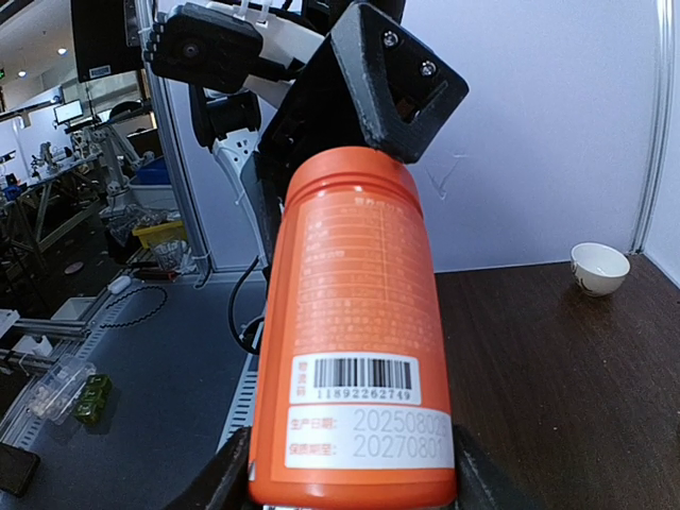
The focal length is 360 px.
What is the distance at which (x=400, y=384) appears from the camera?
70mm

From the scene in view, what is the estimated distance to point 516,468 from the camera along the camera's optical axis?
322 millimetres

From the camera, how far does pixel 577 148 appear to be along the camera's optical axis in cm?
59.9

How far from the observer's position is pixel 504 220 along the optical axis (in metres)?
0.685

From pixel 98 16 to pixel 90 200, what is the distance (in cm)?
397.3

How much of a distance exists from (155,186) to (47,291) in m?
2.442

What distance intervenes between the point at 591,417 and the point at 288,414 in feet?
1.530

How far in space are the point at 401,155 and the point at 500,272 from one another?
62.4 centimetres

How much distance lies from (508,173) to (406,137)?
620mm

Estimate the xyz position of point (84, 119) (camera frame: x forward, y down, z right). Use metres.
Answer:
(3.269, -1.560, -3.060)

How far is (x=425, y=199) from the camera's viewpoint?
67.6cm

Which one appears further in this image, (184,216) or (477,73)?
(184,216)

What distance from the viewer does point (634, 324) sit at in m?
0.465

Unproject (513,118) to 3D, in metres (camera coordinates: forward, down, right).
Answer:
(0.585, -0.247, 0.311)

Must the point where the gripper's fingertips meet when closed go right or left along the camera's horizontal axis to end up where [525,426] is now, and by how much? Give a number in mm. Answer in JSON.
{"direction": "right", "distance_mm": 218}

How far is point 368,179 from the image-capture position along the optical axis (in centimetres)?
10.4

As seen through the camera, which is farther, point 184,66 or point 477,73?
point 477,73

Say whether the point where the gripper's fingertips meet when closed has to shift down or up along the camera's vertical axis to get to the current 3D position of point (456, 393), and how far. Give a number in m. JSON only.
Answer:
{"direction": "down", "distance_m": 0.130}

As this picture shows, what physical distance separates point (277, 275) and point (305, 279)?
13mm

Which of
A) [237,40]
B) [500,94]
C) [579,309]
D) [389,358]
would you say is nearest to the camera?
[389,358]

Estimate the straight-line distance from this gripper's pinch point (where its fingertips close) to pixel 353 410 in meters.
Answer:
0.036

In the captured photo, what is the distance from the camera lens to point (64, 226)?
117.19 inches

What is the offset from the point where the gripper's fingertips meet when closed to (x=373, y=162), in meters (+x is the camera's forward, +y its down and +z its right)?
(0.016, -0.082, 0.007)

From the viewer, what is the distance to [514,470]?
0.320 m

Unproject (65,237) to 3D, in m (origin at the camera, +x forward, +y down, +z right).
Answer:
(3.216, -0.168, -3.151)

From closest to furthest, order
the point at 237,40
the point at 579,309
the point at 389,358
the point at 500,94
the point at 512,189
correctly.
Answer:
the point at 389,358 → the point at 237,40 → the point at 579,309 → the point at 500,94 → the point at 512,189

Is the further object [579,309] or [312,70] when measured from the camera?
[579,309]
